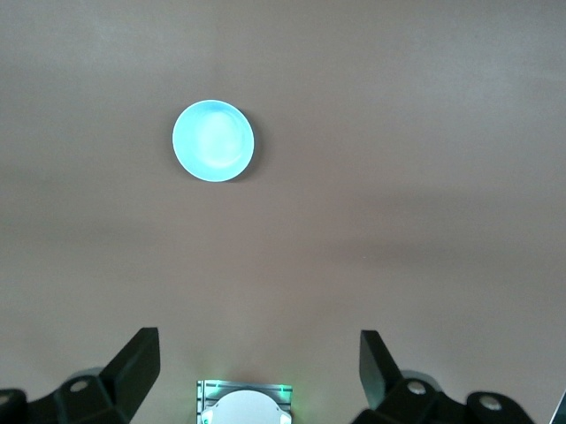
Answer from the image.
Depth estimate for the surface at (x=256, y=21), please.
a. 10.0 inches b. 19.5 inches
-> b. 19.5 inches
42 inches: is the surface at (x=531, y=33) farther than that from the camera?
a. Yes b. No
-> b. No
I need to know if the surface at (x=460, y=395) is closer than 40 inches to the camera.
a. Yes b. No
-> a. Yes
